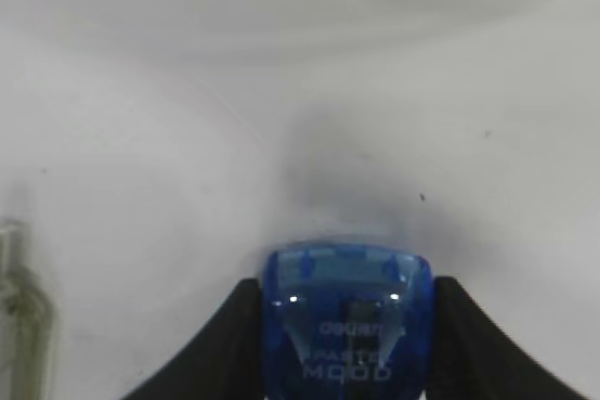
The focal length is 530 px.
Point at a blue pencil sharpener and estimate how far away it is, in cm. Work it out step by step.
Pixel: (344, 370)
Endpoints: (263, 344), (429, 344)
Span in the image = 429 - 263 = 166 px
Physical span: about 3.3 cm
Distance = focal length * physical span / span in the image = 530 * 3.3 / 166 = 10.5 cm
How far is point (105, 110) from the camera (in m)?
0.112
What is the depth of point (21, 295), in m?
0.114
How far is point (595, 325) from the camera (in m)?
0.132
